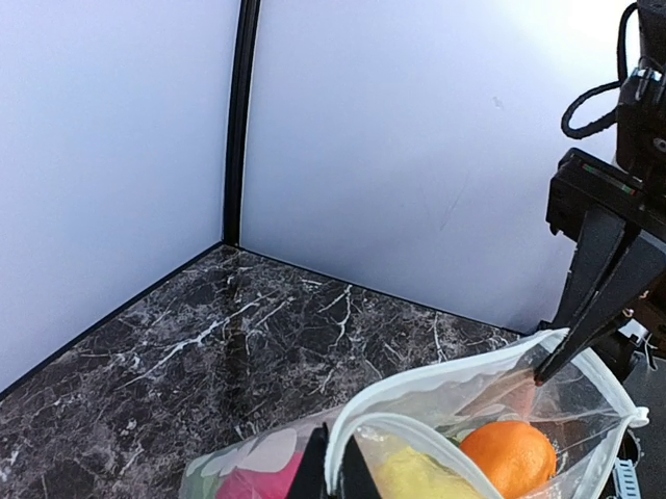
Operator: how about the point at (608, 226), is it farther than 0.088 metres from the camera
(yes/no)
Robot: Yes.
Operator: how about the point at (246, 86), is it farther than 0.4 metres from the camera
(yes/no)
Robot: Yes.
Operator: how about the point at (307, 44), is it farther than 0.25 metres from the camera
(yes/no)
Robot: Yes.
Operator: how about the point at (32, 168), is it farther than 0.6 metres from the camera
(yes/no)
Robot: No.
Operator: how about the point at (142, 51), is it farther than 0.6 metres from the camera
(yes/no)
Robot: No.
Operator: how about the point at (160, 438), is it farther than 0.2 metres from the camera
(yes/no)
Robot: Yes.
